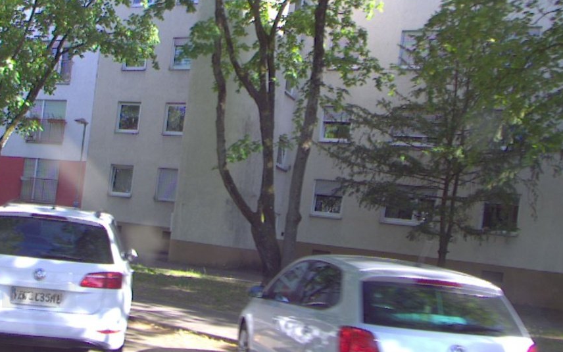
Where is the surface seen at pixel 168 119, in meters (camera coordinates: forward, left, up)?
(28.54, 5.00, 2.39)

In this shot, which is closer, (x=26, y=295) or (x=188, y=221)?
(x=26, y=295)

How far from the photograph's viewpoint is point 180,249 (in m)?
22.5

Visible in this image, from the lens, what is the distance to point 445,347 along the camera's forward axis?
171 inches

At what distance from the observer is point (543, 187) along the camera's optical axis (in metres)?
22.7

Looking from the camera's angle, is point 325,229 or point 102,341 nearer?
point 102,341

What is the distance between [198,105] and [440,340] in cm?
1939

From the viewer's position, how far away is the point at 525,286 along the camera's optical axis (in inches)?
881

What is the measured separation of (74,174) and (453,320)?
89.9 ft

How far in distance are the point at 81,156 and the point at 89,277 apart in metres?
24.9

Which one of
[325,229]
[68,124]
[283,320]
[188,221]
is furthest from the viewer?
[68,124]

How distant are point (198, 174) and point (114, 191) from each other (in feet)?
25.4

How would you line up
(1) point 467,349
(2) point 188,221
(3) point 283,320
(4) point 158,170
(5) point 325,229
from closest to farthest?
(1) point 467,349
(3) point 283,320
(2) point 188,221
(5) point 325,229
(4) point 158,170

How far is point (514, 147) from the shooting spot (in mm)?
20275

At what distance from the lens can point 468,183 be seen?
23.5 meters

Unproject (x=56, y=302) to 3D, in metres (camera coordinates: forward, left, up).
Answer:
(5.84, 2.11, -1.13)

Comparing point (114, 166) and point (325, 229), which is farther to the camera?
point (114, 166)

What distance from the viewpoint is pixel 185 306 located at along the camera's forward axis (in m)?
11.5

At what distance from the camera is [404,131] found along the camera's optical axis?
22.4 metres

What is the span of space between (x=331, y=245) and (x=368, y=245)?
55.6 inches

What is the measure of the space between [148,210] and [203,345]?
20167mm

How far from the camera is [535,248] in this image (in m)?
22.5

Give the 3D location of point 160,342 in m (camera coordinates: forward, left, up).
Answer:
(8.23, 1.59, -2.08)
